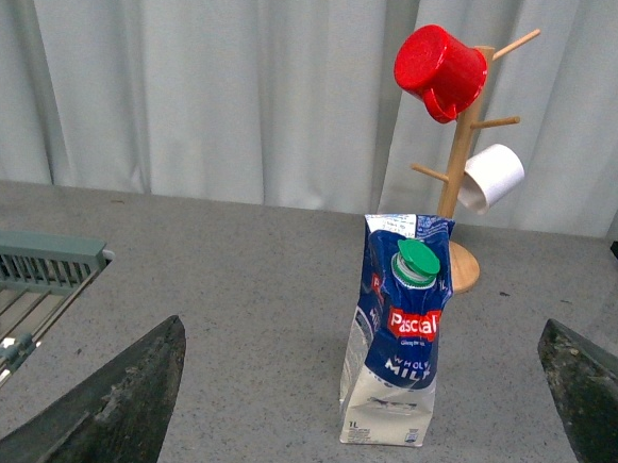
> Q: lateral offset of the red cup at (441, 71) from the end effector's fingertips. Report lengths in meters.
0.108 to the right
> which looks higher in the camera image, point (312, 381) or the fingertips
the fingertips
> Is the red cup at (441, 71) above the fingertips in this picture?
yes
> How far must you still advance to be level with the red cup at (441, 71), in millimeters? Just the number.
360
